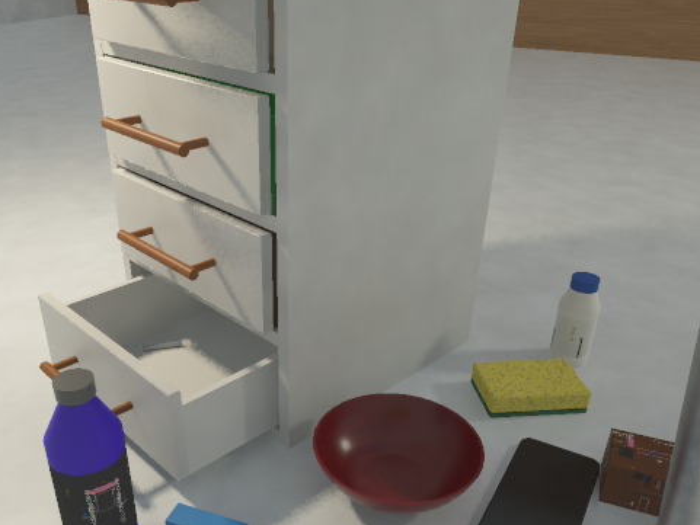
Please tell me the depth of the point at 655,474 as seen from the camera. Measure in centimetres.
60.5 cm or so.
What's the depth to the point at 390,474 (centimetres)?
The depth is 64.4 cm.
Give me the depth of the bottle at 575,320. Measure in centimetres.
The bottle at 575,320 sits about 80.9 cm away.
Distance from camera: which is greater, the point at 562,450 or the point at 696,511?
The point at 562,450 is deeper.
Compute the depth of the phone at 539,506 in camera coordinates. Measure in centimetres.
Around 61.1 cm.
